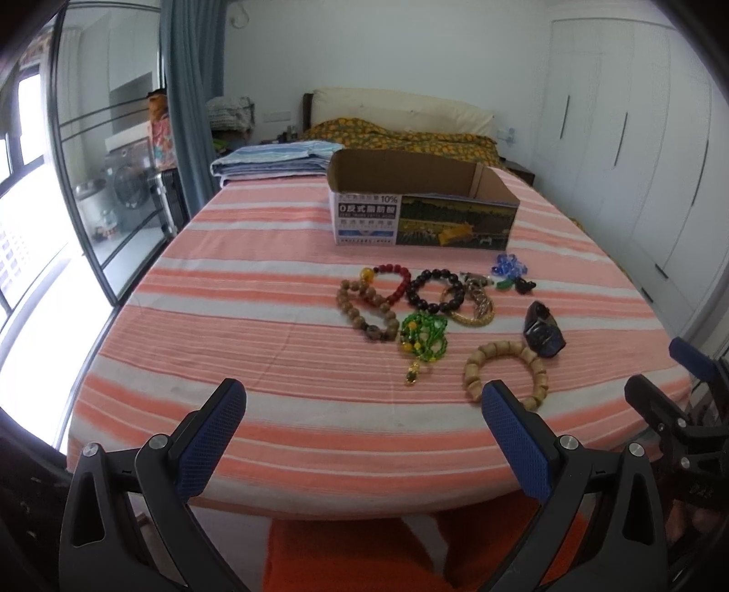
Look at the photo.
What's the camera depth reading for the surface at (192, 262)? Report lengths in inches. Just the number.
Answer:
13.8
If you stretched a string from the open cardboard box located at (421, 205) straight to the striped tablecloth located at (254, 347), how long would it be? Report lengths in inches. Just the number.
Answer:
10.6
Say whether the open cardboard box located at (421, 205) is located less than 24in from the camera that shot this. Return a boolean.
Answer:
True
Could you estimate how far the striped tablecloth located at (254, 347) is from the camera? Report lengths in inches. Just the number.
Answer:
10.0
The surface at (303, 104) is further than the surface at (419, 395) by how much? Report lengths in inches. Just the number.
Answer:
70.5
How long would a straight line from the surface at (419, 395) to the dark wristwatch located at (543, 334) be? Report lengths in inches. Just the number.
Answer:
5.9
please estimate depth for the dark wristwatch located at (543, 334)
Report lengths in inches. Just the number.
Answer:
9.8
